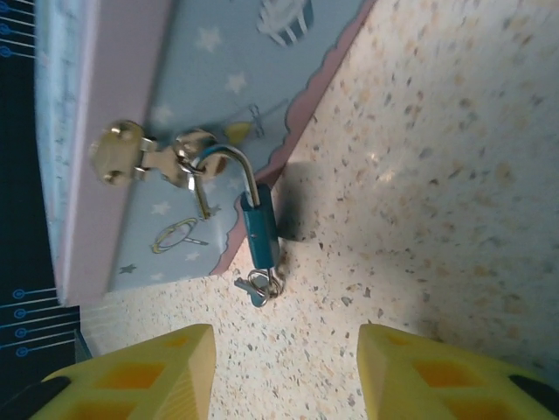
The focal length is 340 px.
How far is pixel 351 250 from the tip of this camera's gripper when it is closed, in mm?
37

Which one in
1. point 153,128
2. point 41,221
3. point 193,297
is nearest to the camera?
point 153,128

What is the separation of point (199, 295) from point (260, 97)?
139 mm

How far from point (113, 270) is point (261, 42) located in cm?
10.1

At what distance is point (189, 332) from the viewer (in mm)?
84

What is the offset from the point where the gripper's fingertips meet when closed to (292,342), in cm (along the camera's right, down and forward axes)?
(0.3, 1.8, 4.7)

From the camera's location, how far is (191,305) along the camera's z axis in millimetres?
219

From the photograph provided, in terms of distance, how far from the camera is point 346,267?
0.379ft

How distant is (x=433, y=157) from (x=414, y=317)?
0.045 meters

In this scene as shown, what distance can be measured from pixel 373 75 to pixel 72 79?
85 mm

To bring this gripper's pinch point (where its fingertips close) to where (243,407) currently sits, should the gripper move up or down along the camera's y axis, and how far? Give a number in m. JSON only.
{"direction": "down", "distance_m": 0.064}

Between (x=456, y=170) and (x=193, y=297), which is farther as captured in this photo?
(x=193, y=297)

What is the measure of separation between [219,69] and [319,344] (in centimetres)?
9.9

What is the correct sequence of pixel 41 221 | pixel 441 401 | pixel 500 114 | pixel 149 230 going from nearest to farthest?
pixel 441 401 → pixel 500 114 → pixel 149 230 → pixel 41 221

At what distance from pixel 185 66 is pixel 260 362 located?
12.9 cm

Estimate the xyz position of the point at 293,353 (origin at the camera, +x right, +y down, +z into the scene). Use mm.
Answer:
(5, 57, 139)

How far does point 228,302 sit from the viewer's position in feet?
0.590

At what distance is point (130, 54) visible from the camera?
0.081 m

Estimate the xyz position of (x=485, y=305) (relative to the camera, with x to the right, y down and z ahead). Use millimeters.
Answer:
(49, 22, 82)

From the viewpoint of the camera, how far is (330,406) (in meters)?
0.124

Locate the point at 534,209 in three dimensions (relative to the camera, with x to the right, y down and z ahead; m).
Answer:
(0.055, -0.001, 0.073)

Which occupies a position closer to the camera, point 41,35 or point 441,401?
point 441,401

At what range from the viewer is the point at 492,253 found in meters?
0.080

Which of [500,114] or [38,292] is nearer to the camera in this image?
[500,114]

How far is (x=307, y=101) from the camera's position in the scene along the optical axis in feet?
0.389

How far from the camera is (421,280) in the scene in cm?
9.4

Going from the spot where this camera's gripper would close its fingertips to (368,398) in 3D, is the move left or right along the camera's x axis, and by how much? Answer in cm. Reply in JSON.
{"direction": "right", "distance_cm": 2.0}
